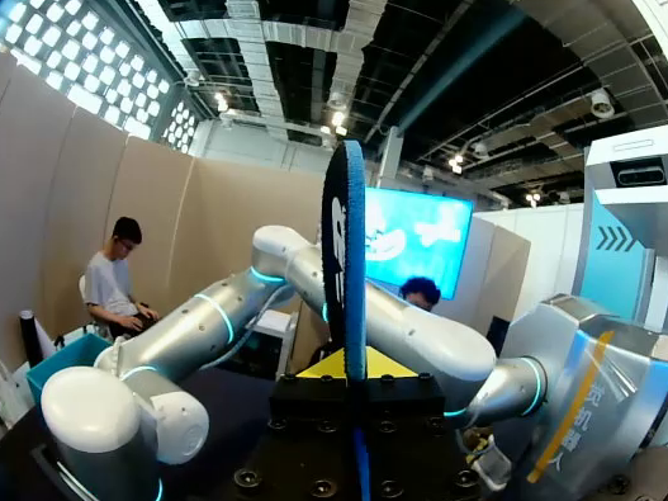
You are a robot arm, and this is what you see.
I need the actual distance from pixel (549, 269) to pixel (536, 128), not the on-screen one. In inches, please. 133.4
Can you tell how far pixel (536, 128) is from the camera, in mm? 3684
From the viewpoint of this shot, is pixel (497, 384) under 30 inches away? Yes
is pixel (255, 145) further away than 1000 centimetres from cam No
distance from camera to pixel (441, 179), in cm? 702.7
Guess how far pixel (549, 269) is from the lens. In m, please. 2.183
